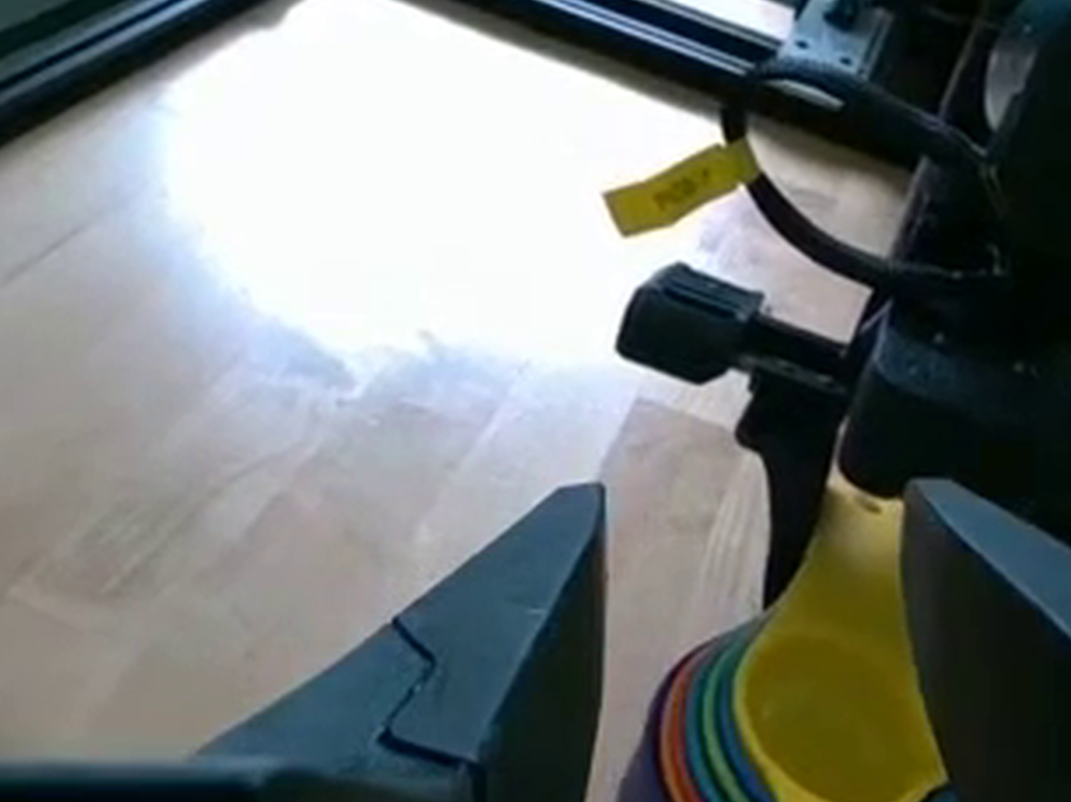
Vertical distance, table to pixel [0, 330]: 0 in
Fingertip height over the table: 9 in
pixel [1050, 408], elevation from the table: 7 in
